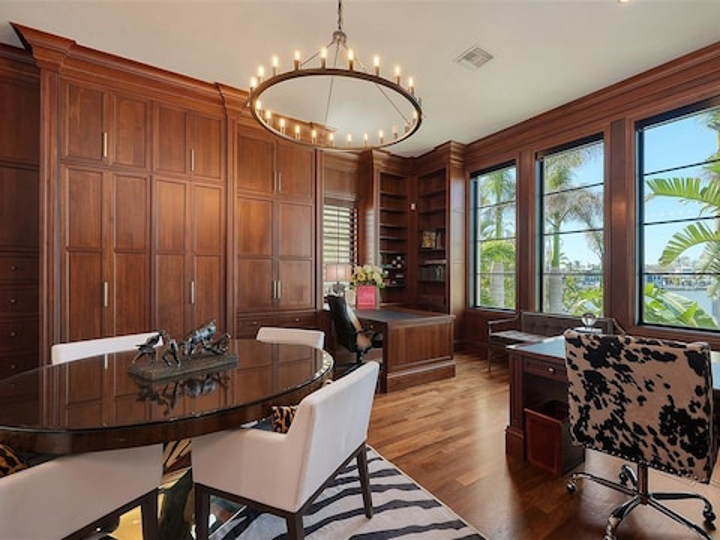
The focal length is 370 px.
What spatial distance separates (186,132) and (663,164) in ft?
16.1

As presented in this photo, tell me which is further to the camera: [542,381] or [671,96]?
[671,96]

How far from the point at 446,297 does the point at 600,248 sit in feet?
7.64

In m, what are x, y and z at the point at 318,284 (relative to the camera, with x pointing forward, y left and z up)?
(4.84, 0.50, -0.19)

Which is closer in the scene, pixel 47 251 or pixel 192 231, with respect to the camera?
pixel 47 251

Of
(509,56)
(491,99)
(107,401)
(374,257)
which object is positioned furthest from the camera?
(374,257)

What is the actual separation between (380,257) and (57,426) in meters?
5.13

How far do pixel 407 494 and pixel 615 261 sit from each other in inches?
128

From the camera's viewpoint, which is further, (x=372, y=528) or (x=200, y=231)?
(x=200, y=231)

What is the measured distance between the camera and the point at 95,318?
143 inches

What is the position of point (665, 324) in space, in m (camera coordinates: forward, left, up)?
(3.41, -3.06, -0.55)

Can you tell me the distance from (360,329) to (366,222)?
2308 mm

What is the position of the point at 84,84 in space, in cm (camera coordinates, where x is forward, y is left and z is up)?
(358, 243, 165)

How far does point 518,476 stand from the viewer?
2189mm

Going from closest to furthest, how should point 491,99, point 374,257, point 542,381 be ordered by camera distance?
point 542,381 < point 491,99 < point 374,257

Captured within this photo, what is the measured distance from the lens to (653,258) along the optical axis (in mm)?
3524

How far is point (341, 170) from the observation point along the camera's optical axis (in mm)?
5965

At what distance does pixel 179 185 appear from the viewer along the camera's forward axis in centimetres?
400

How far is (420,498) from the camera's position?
202 centimetres

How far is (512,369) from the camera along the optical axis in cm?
246

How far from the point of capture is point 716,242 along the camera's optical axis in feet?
10.2

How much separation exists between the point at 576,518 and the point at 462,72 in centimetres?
358

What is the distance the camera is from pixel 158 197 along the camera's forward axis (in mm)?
3891
